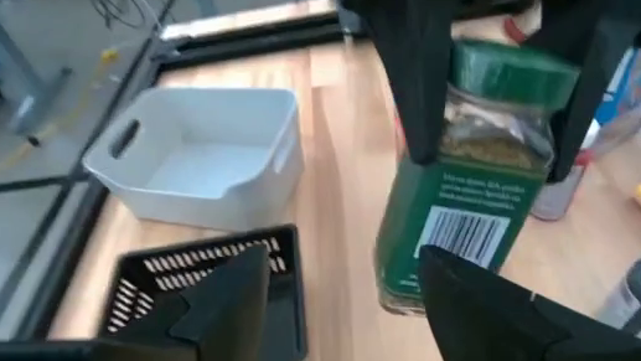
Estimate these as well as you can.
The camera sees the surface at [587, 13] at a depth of 14.5 centimetres.
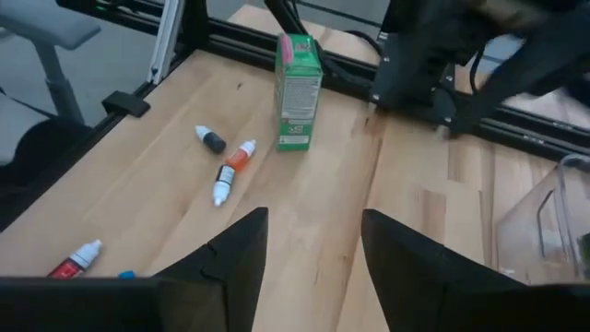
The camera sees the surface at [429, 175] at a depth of 39.0 centimetres.
